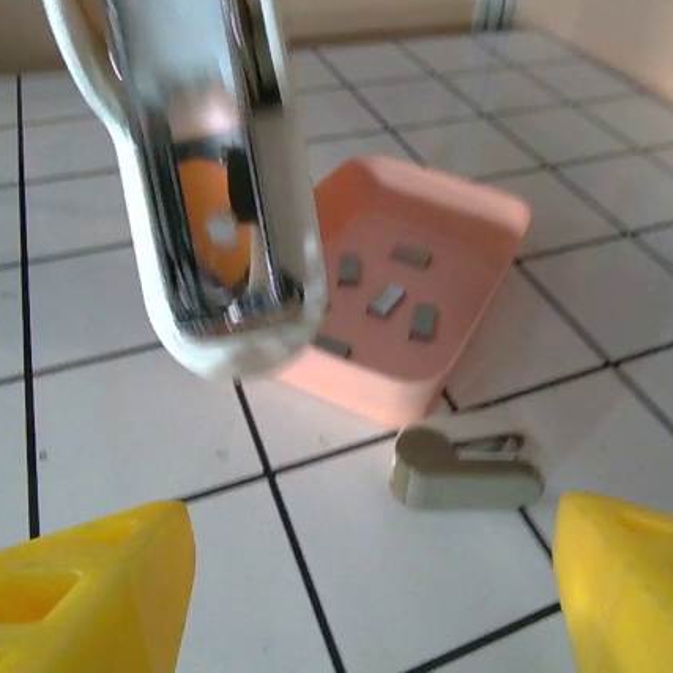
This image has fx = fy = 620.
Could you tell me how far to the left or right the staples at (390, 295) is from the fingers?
Right 1.7 cm.

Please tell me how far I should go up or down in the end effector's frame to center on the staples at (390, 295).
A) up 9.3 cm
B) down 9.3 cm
B

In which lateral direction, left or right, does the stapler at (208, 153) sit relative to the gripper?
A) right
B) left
B

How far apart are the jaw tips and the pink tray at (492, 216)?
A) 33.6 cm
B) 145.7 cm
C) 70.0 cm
A

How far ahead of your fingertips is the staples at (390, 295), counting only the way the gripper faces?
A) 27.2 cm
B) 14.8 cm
A

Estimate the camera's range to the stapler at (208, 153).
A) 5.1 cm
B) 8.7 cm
B

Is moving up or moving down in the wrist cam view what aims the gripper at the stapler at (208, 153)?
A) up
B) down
A

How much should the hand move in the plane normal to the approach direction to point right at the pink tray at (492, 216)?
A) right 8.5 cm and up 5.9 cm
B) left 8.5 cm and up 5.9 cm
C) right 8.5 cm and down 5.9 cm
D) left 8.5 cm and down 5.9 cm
C

